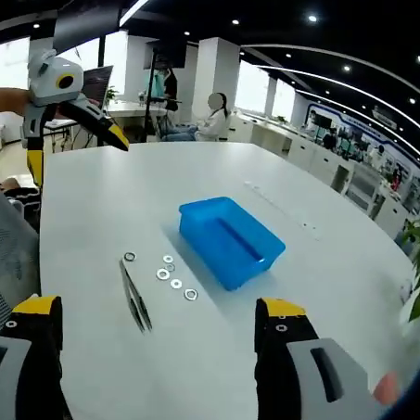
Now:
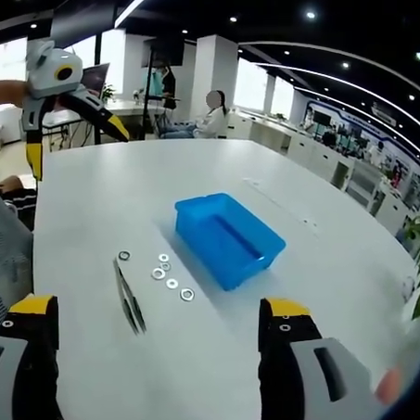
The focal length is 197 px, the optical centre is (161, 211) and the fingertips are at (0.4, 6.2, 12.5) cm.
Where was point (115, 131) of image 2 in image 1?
[116, 139]
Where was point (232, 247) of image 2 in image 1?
[234, 249]
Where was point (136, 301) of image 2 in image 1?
[142, 301]
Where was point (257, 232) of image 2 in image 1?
[258, 235]
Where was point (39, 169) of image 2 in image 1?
[40, 176]
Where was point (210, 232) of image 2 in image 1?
[213, 234]
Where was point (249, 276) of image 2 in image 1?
[250, 277]
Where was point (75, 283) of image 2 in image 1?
[82, 283]
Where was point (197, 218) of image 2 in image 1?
[201, 221]
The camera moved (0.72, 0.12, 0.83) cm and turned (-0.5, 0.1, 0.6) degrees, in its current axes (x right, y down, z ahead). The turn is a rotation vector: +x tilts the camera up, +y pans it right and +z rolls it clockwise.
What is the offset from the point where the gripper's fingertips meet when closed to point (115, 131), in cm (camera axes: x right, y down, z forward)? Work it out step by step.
In image 1: (116, 139)
Lens distortion: small
Corrected for the turn = (116, 139) rotated by (0.5, -0.1, -0.6) degrees = (115, 137)
Shift in y = 137 - 131 = 6 px, too small to triangulate
Depth by eye ≈ 28.1 cm
Right of the camera ≈ -7.1 cm
Down from the camera ≈ -12.6 cm
Offset = (right, down, depth) - fingertips = (-7.1, -12.6, 28.1) - (0.4, 6.2, 12.5) = (-7.5, -18.8, 15.6) cm
Is that point where the fingertips would close? no
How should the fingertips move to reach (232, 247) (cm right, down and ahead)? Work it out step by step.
In image 1: (234, 249)
Lens distortion: small
Corrected for the turn = (234, 249) rotated by (0.5, -0.1, -0.6) degrees = (234, 246)
Shift in x = 234 - 232 = 2 px, too small to triangulate
Depth by eye ≈ 32.8 cm
Right of the camera ≈ 12.5 cm
Down from the camera ≈ 6.2 cm
Offset = (right, down, depth) - fingertips = (12.5, 6.2, 32.8) - (0.4, 6.2, 12.5) = (12.1, 0.0, 20.3) cm
Is that point where the fingertips would close? no
